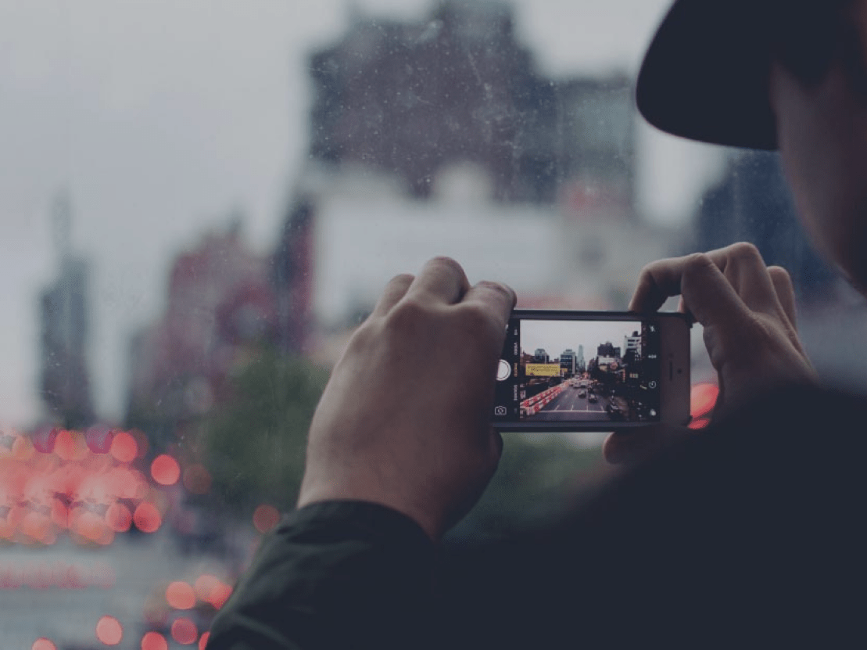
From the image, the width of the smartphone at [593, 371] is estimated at 58 mm.
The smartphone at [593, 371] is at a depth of 558 mm.
